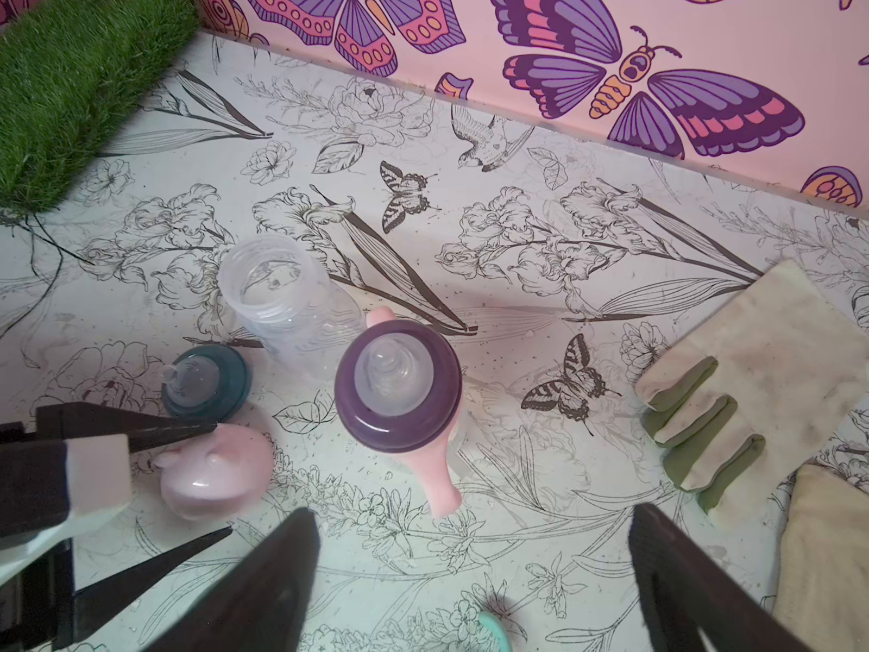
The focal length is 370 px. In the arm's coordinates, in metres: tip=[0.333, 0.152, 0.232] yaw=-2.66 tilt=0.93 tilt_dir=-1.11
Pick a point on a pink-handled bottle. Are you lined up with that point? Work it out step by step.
Pink-handled bottle: at (399, 389)
Spot straight below the gripper: (468, 522)
Offset right in the picture ≈ -0.037 m
Offset up in the picture ≈ 0.055 m
Picture right, in the arm's axes = (cos(yaw), sin(yaw)) = (cos(-2.66), sin(-2.66)) = (-0.886, -0.463)
Picture up, in the arm's axes = (-sin(yaw), cos(yaw)) = (0.463, -0.886)
Move = offset right × picture right + offset up × picture up = -0.037 × (-0.886, -0.463) + 0.055 × (0.463, -0.886) = (0.058, -0.032) m
Goal = tip + move = (0.333, 0.152) + (0.058, -0.032) = (0.391, 0.120) m
Distance to move = √(0.058² + (-0.032)²) = 0.066 m
Lined up (within 0.02 m)? 0.066 ≥ 0.02, so no
